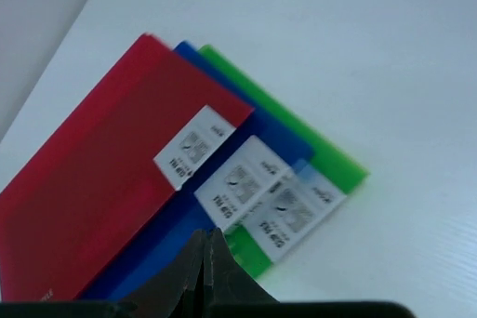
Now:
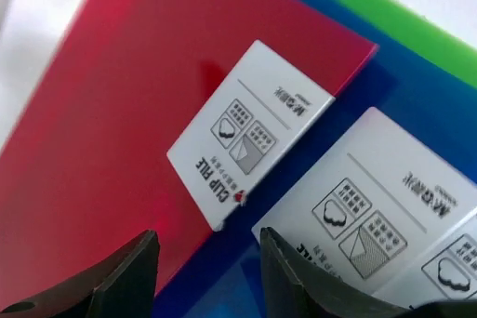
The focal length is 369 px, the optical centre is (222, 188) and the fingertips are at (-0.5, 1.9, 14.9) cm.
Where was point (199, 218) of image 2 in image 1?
[168, 186]
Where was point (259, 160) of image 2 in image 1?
[201, 156]
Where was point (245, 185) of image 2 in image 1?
[193, 168]
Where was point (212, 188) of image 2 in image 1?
[177, 171]
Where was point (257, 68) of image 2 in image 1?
[204, 117]
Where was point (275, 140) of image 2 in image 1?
[209, 147]
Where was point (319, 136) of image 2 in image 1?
[228, 147]
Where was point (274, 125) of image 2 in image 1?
[209, 141]
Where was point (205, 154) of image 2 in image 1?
[175, 157]
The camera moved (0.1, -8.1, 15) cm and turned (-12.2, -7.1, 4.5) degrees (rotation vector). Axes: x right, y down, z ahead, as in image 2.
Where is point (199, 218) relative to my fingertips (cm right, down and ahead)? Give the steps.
In image 1: (168, 186)
Lens distortion: small
With the camera's turn undone = (168, 186) rotated by (12.2, 7.1, -4.5) degrees = (210, 109)
Parallax in y = 109 - 218 = -109 px
Pixels from centre = 109 - 188 = -79 px
Depth = (focal length · move down - pixels from centre · move ahead) / parallax = (369 · (-8.1) - (-79) · 15) / (-109) = (-2988.9 - (-1185)) / (-109) = -1803.9 / (-109) = 16.5 cm
Right of the camera = (x - centre x) · depth / focal length = (199 - 222) · 16.5 / 369 = -1.0 cm
Down from the camera = (y - centre y) · depth / focal length = (218 - 188) · 16.5 / 369 = 1.3 cm
From the fingertips = (right, down, depth) - fingertips = (-1.0, 1.3, 16.5) - (-0.5, 1.9, 14.9) = (-0.5, -0.6, 1.6) cm
Between the fingers? no
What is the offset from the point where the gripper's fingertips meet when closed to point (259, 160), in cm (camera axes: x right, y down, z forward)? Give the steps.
In image 1: (201, 156)
Lens distortion: small
With the camera's turn undone = (201, 156) rotated by (12.2, 7.1, -4.5) degrees = (241, 74)
Parallax in y = 74 - 160 = -86 px
Pixels from centre = 74 - 188 = -114 px
Depth = (focal length · move down - pixels from centre · move ahead) / parallax = (369 · (-8.1) - (-114) · 15) / (-86) = (-2988.9 - (-1710)) / (-86) = -1278.9 / (-86) = 14.9 cm
Right of the camera = (x - centre x) · depth / focal length = (259 - 222) · 14.9 / 369 = 1.5 cm
Down from the camera = (y - centre y) · depth / focal length = (160 - 188) · 14.9 / 369 = -1.1 cm
From the fingertips = (right, down, depth) - fingertips = (1.5, -1.1, 14.9) - (-0.5, 1.9, 14.9) = (2.0, -3.0, 0.0) cm
Between the fingers? no
